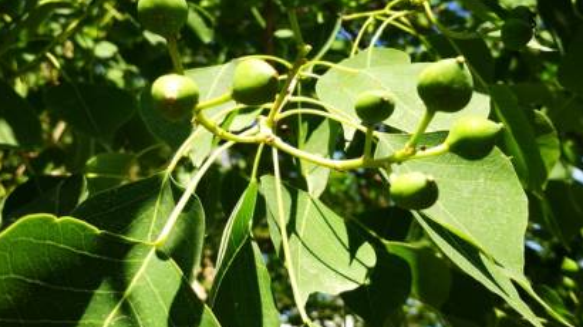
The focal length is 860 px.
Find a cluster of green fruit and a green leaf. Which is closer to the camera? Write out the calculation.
Cluster of green fruit: at (368, 104), depth ~ 17.3 cm
Green leaf: at (245, 287), depth ~ 19.6 cm
Comparison: 17.3 < 19.6
Closer: cluster of green fruit
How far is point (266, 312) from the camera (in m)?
0.197
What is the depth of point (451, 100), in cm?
16.6
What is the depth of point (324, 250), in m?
0.214
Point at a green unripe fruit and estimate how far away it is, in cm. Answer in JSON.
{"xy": [162, 9], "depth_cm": 17.9}
